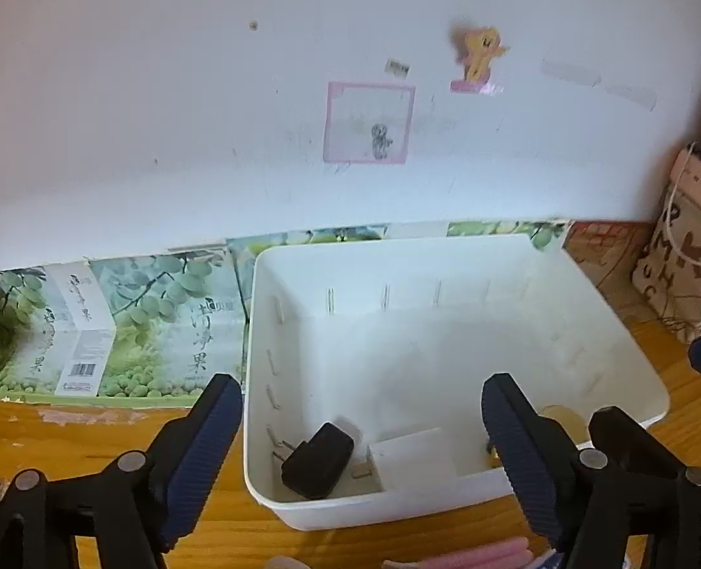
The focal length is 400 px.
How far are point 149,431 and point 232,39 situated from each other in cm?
33.3

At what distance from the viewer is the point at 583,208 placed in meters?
0.396

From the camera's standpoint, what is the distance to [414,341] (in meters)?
0.398

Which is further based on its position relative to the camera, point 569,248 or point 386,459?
point 569,248

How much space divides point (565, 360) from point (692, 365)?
0.233 meters

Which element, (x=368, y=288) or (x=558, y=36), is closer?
(x=558, y=36)

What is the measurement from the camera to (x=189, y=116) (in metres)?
0.280

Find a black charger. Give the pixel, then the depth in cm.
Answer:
(319,461), 26.9 cm

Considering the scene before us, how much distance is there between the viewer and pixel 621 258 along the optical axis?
459mm

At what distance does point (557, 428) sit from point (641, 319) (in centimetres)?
47.0

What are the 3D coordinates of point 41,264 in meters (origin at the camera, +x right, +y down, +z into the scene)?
(-0.331, -0.020, 0.330)

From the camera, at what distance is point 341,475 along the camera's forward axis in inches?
11.15

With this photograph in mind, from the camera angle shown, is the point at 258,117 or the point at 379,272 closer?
the point at 258,117

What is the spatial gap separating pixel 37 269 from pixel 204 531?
0.319 meters

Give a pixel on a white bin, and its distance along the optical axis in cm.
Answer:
(622, 361), 28.4 cm

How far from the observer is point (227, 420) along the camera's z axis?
0.102 m

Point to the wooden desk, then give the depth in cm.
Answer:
(54, 445), 27.7 cm

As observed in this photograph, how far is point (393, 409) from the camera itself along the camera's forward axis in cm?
33.6

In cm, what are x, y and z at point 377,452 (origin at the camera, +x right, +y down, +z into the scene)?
(2.0, 12.2, 27.1)

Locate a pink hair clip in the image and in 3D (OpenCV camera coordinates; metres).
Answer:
[461,564], at (0.073, 0.188, 0.210)

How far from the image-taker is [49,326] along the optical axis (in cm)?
38.1
